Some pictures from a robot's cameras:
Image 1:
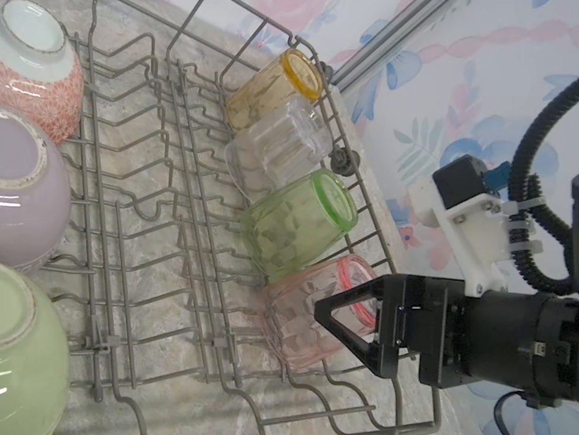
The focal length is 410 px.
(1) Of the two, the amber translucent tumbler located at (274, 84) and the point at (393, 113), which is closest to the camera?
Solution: the amber translucent tumbler located at (274, 84)
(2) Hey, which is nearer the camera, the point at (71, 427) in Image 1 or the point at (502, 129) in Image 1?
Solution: the point at (71, 427) in Image 1
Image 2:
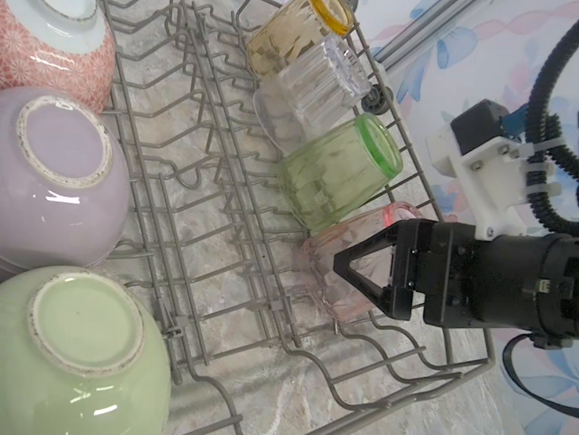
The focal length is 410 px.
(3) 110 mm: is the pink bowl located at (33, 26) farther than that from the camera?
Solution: yes
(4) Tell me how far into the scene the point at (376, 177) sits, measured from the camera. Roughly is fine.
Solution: ~407 mm
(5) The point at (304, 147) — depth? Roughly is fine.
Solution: ~438 mm
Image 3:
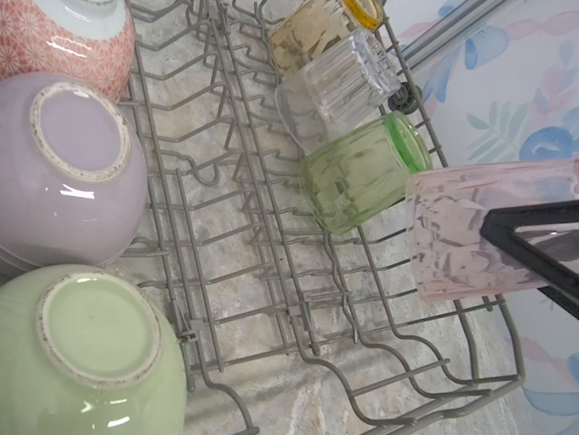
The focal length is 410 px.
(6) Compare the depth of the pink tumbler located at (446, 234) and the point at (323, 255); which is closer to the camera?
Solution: the pink tumbler located at (446, 234)
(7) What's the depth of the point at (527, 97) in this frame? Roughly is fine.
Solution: ~760 mm
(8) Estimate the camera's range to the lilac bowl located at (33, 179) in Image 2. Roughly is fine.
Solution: ~178 mm
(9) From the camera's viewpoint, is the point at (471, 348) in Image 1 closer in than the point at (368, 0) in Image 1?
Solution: yes
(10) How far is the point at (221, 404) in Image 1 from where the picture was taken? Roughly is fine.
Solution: ~334 mm
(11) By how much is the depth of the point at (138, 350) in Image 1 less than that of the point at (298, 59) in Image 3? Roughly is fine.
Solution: 182 mm
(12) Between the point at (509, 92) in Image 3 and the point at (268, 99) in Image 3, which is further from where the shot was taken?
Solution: the point at (509, 92) in Image 3
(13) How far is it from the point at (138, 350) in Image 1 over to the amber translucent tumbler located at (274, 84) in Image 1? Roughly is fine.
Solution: ~310 mm
